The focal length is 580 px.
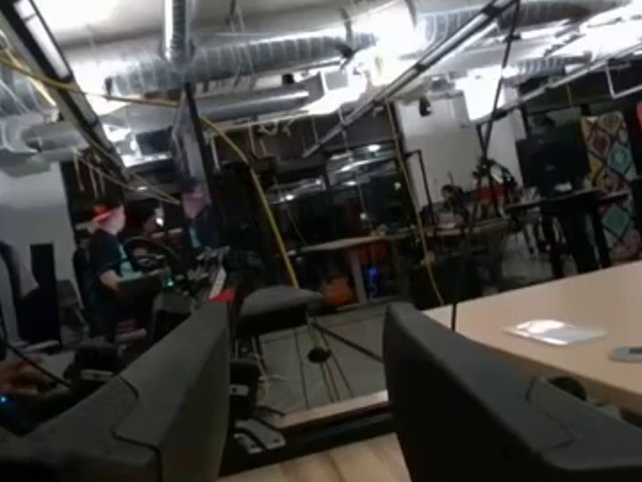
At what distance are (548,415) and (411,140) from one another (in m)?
6.228

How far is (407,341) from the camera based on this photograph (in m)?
0.096

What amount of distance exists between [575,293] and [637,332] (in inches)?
16.73

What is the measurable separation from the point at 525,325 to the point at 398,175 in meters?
5.030

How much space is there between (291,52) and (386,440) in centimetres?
459.6

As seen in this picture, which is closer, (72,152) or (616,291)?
(616,291)

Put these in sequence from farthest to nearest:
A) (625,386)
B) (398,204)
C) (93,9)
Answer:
(398,204)
(93,9)
(625,386)

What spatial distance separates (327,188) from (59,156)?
105.33 inches

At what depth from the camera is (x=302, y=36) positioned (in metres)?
4.807

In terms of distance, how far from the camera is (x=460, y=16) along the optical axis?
519.2 cm

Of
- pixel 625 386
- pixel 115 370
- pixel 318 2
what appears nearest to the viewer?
pixel 115 370

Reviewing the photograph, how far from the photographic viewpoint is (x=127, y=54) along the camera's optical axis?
4373 millimetres

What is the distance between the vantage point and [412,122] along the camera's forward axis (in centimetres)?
617.4

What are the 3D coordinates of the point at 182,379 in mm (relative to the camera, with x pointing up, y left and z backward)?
(-18, 18, -73)

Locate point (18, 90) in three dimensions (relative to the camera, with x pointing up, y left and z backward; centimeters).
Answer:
(116.4, 233.0, -417.2)

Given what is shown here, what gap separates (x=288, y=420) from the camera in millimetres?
891

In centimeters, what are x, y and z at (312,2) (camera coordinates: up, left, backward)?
(197.5, 7.7, -477.2)

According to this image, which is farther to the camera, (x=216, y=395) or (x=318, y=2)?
(x=318, y=2)

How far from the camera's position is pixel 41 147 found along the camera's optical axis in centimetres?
503.8

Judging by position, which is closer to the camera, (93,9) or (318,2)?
(93,9)

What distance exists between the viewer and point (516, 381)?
7.8cm

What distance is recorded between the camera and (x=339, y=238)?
5984mm

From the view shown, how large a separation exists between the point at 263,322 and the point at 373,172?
193.79 inches
